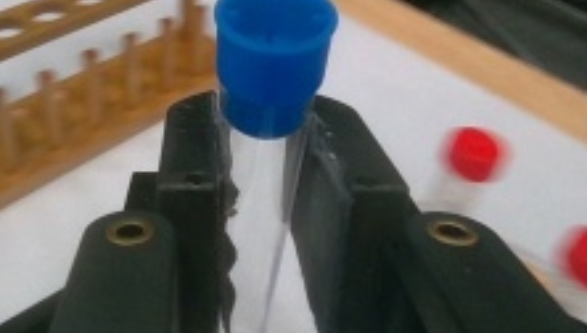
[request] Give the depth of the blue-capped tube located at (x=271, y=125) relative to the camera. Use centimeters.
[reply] 7.3 cm
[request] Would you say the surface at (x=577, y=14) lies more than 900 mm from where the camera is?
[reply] yes
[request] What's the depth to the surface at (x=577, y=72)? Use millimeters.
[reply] 1709 mm
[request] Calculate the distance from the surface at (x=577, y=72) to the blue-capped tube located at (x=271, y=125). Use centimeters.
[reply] 182.8 cm
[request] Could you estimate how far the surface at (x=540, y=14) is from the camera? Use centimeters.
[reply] 191.7 cm
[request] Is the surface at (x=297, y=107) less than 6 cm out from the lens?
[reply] no
